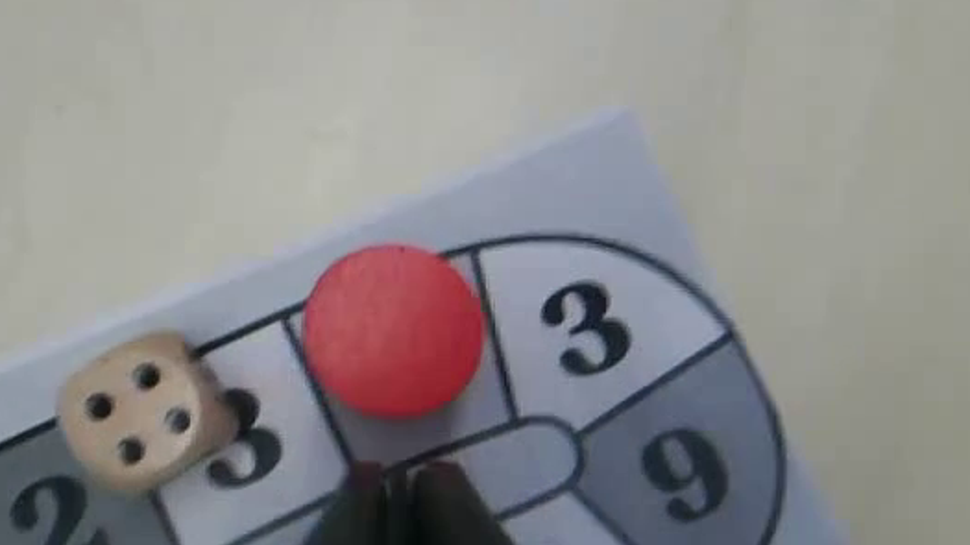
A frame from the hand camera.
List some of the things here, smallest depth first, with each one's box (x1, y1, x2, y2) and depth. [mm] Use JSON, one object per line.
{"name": "red round token", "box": [305, 244, 484, 418], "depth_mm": 163}
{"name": "wooden die", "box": [59, 331, 238, 493], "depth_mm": 187}

